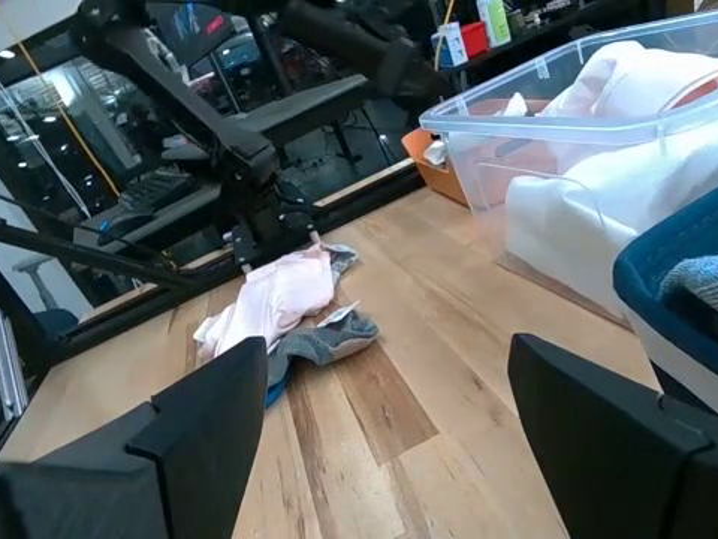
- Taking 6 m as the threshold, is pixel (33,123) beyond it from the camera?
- no
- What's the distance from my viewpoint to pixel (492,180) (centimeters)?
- about 39.0 cm
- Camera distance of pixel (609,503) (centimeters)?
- about 7.4 cm
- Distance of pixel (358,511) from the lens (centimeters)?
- about 27.6 cm
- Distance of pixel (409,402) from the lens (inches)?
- about 13.4 in
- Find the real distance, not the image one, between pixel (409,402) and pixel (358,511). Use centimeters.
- about 8.6 cm
